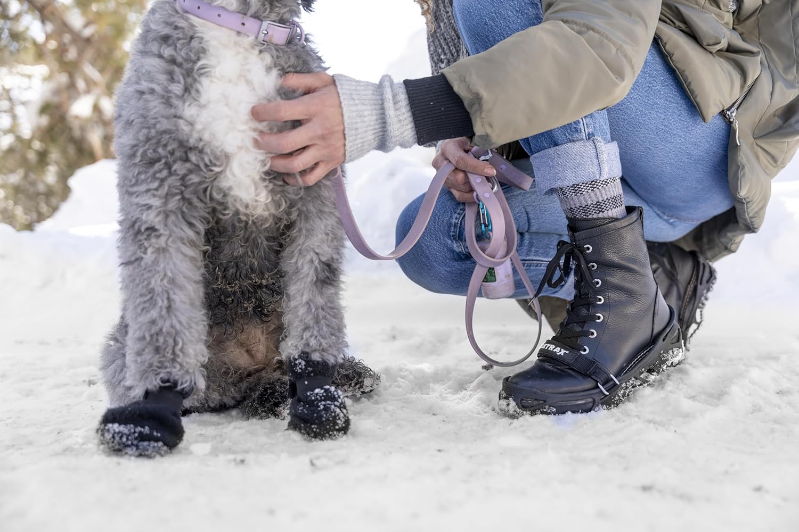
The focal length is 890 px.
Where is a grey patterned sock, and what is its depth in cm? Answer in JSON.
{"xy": [593, 199], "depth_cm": 109.8}
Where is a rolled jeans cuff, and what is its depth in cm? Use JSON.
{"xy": [575, 164], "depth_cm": 109.6}
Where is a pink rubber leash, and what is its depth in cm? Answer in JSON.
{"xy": [479, 256], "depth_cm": 118.3}
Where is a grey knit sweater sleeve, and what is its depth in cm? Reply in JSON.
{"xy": [375, 116], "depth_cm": 101.9}
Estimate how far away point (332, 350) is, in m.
1.027
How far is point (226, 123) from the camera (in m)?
0.966
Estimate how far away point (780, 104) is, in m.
1.194
